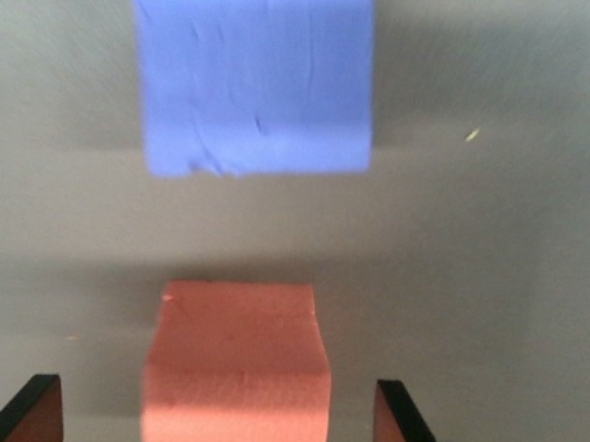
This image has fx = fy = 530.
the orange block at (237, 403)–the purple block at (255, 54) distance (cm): 10.2
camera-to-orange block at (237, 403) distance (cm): 16.2
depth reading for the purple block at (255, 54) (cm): 13.4
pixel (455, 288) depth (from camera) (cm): 22.7
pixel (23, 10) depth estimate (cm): 17.9
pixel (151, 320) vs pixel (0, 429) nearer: pixel (0, 429)
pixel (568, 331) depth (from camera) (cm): 23.8
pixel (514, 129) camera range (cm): 20.7
